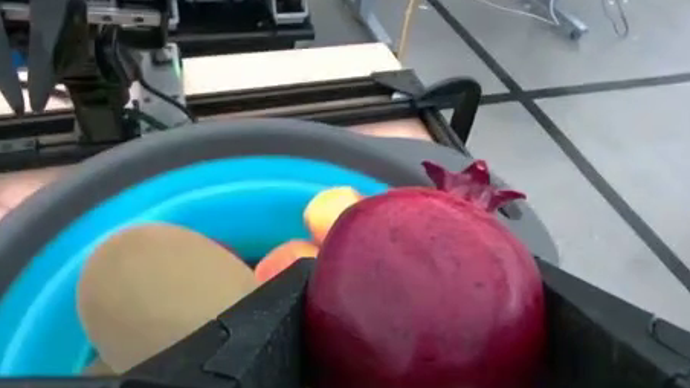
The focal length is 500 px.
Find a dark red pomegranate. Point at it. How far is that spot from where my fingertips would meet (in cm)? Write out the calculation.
Where the fingertips would meet: at (413, 276), depth: about 10.9 cm
Dark red pomegranate: at (426, 327), depth: about 7.7 cm
Ahead = object depth - fingertip depth = 7.7 - 10.9 = -3.2 cm
Right of the fingertips: about -0.1 cm
Down from the fingertips: about 0.3 cm
Straight-line distance = sqrt(ahead^2 + right^2 + down^2) = sqrt((-3.2)^2 + (-0.1)^2 + 0.3^2) = 3.2 cm
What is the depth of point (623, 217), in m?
1.727
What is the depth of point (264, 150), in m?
0.232
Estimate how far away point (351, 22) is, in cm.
243.5
